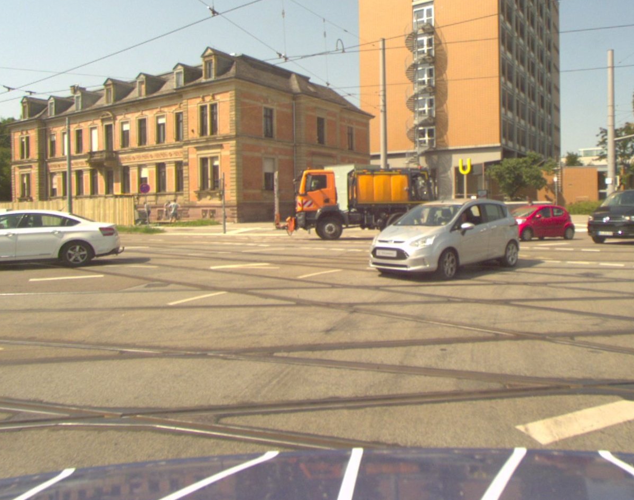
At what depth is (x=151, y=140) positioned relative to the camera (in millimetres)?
43358

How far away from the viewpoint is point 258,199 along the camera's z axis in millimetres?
38189

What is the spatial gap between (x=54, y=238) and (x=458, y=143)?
4874 centimetres

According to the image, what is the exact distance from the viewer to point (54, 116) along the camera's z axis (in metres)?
51.5

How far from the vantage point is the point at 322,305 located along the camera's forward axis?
7.82 m

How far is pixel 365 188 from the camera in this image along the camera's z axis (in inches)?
797

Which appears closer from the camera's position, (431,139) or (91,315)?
(91,315)

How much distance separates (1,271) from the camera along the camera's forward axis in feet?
42.6

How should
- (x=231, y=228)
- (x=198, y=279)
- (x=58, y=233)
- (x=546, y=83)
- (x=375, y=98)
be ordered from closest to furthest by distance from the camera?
1. (x=198, y=279)
2. (x=58, y=233)
3. (x=231, y=228)
4. (x=375, y=98)
5. (x=546, y=83)

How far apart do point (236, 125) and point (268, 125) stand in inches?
148

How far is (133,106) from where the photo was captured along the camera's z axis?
1746 inches

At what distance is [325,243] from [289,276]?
892 cm

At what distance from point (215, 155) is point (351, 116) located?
663 inches

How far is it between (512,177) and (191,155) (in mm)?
32482

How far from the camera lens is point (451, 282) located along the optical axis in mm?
9294

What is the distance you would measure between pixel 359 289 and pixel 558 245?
987 centimetres

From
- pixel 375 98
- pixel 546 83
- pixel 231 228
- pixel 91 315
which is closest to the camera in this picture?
pixel 91 315

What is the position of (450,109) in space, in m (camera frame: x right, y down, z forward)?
(15.78, -16.34, 53.74)

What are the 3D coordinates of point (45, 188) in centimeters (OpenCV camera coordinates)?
(-2904, -688, 5443)

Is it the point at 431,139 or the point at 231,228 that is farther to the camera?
the point at 431,139

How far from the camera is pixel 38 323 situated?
290 inches

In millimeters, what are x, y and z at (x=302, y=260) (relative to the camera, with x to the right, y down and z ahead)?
(-335, 270, 13846)

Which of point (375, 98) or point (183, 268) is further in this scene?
point (375, 98)
